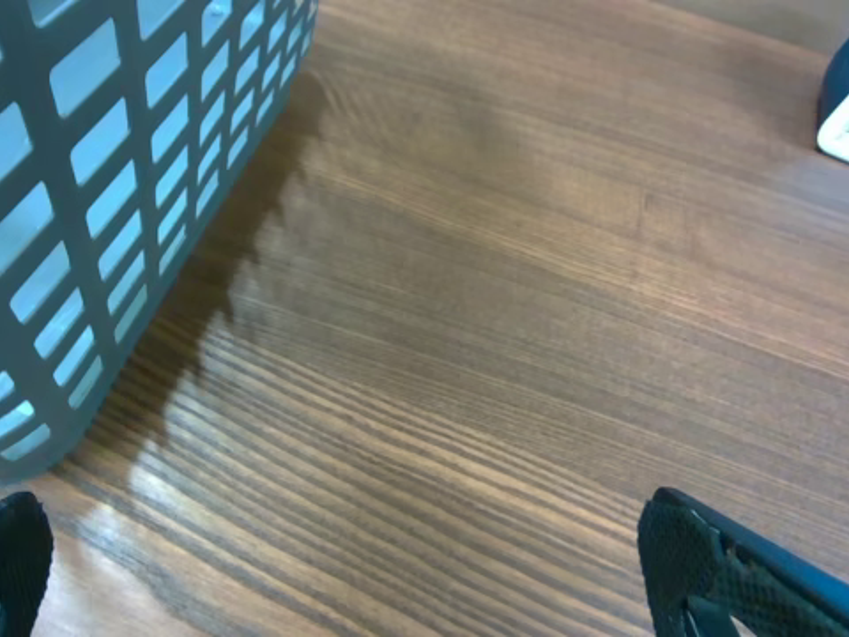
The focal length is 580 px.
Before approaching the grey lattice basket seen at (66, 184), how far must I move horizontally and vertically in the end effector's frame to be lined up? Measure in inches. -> Left 2.9 in, up 1.5 in.
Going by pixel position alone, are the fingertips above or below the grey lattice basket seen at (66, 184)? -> Below.
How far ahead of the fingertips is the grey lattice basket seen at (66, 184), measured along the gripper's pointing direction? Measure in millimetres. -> 78 mm.
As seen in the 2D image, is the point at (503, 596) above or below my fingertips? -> Below.
